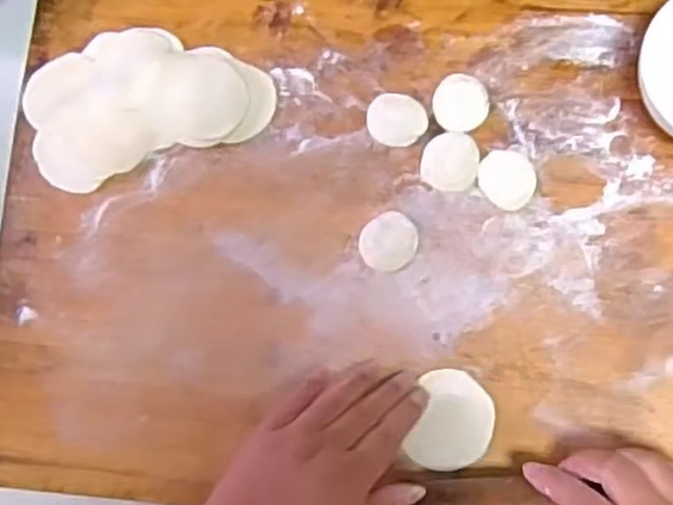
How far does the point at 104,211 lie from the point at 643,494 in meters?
0.372

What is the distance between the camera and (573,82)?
50.1 cm

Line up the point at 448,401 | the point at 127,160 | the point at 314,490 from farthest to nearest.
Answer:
the point at 127,160, the point at 448,401, the point at 314,490

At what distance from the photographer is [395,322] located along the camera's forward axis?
495mm

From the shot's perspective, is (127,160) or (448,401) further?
(127,160)

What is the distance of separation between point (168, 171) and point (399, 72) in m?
0.165

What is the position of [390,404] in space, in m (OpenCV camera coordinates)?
(0.032, 0.090, 0.460)

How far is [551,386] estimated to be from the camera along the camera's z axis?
0.477 meters

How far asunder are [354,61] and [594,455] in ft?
0.949

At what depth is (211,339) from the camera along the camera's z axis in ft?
1.660

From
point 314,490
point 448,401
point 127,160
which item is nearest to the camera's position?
point 314,490

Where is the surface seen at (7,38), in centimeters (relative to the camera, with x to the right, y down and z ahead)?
(-24.8, -16.2, 60.6)

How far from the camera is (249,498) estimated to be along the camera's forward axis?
40.3cm

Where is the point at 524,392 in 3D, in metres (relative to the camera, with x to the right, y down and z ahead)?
(0.116, 0.086, 0.477)

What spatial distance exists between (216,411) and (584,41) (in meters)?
0.337

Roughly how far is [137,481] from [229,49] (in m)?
0.290

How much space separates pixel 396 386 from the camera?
0.475 meters

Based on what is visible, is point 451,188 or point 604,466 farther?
point 451,188

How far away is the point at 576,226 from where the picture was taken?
0.487m

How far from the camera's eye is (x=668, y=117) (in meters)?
0.455

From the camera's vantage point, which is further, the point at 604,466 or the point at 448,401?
the point at 448,401

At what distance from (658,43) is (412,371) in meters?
0.245

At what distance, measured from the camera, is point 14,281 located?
1.732 feet
